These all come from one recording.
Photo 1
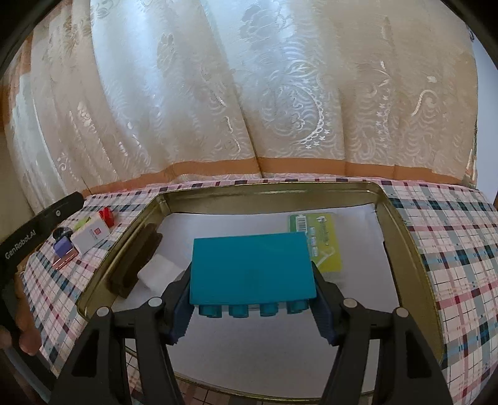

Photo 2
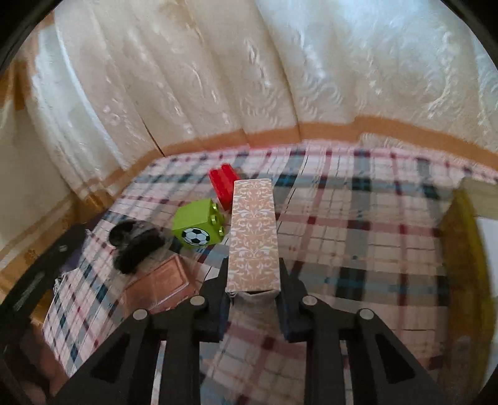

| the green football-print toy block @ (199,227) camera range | 16.3cm |
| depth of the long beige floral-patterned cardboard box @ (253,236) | 10.2cm |
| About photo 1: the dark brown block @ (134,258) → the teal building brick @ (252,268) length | 16.2cm |
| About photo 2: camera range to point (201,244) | 17.9cm |
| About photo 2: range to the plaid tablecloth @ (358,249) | 13.0cm |
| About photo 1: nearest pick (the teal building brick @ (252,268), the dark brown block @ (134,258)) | the teal building brick |
